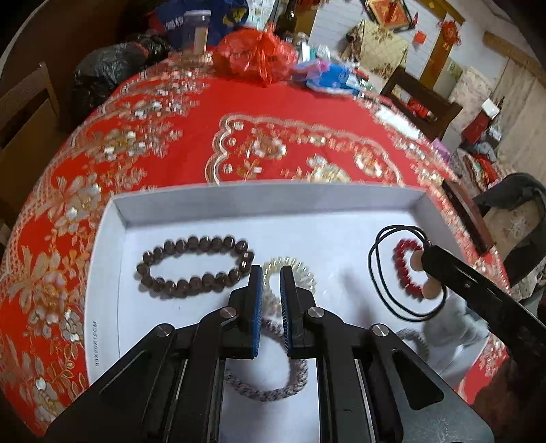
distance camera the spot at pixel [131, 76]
0.447 meters

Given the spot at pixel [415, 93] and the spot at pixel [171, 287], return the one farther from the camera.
The spot at pixel [415, 93]

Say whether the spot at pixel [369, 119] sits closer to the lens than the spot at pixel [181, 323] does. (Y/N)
N

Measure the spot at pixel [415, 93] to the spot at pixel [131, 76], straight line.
1.033 meters

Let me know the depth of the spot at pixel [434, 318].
0.135 meters

